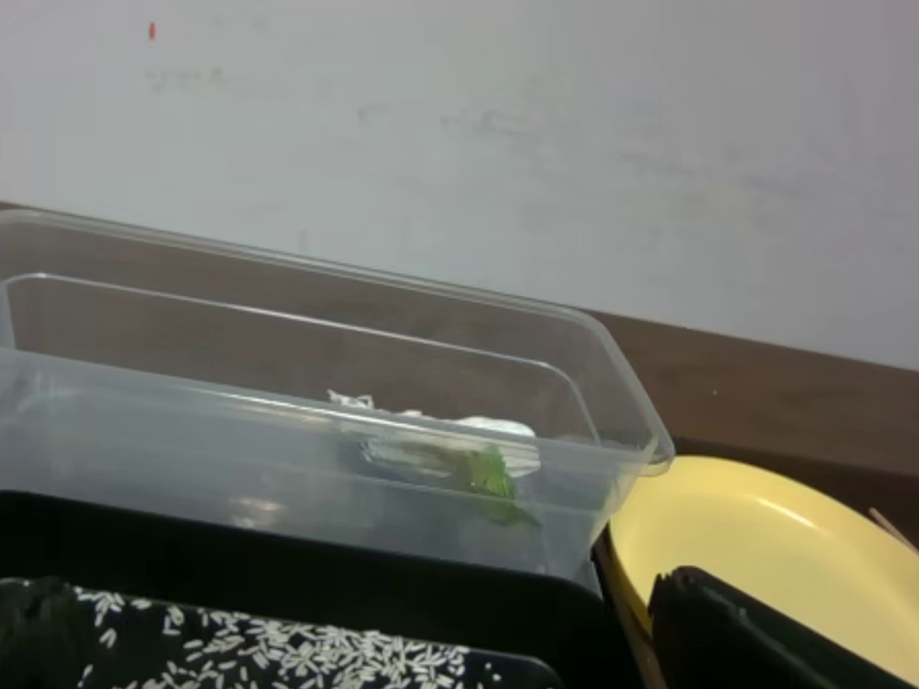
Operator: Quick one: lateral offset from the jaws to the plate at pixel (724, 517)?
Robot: 209 millimetres right
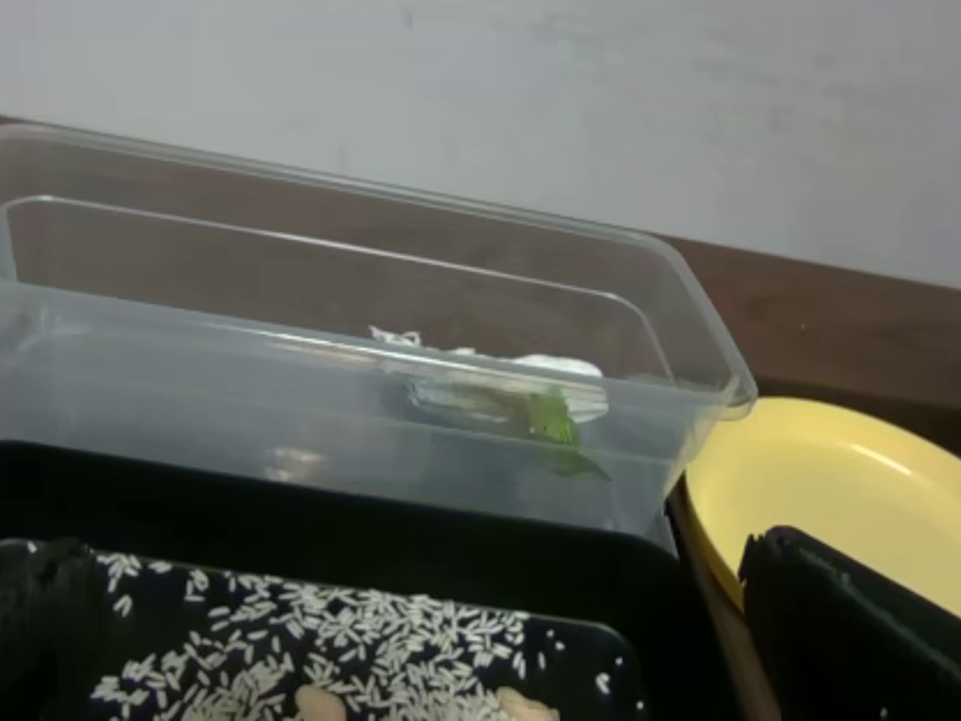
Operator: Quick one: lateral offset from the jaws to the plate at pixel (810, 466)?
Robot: 203 millimetres right
